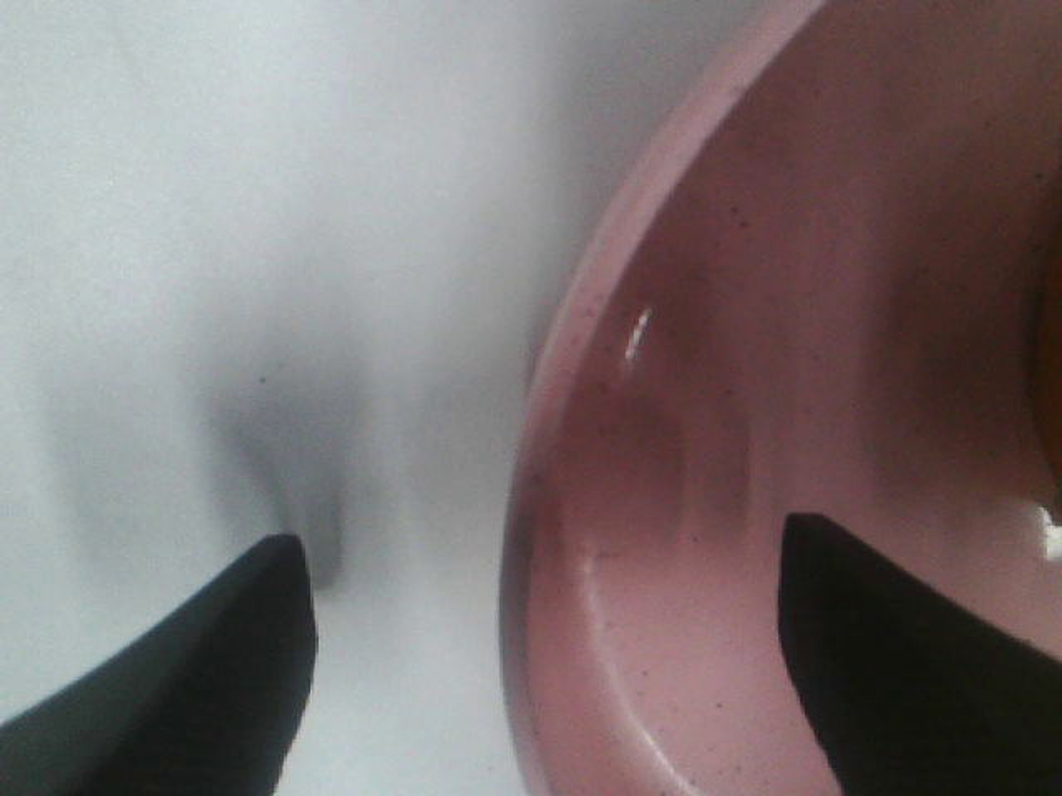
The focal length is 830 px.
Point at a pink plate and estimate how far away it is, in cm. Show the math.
Pixel: (779, 332)
Opposite edges: (530, 398), (1029, 398)
Size in the image = 1029 − 530 = 499 px
Actual size ≈ 8.2 cm
Distance from the camera = focal length × actual size ÷ size in the image = 830 × 8.2 ÷ 499 = 13.6 cm
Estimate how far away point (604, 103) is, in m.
0.117
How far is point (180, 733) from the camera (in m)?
0.078
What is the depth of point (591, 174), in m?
0.119
